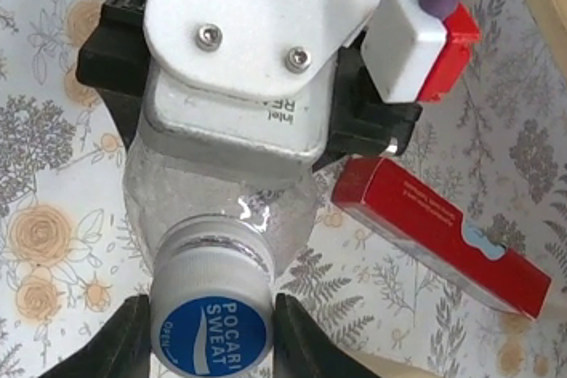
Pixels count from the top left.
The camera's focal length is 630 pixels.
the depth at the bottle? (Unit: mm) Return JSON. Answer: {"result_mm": 148}
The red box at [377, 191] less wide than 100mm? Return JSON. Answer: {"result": true}
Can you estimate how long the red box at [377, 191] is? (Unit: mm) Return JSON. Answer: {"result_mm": 196}
